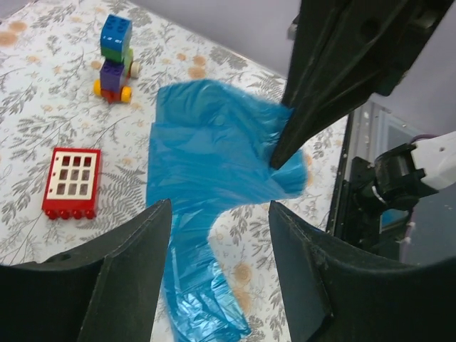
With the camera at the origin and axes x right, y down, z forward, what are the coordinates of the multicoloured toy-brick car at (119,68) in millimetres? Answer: (-167, -171, 451)
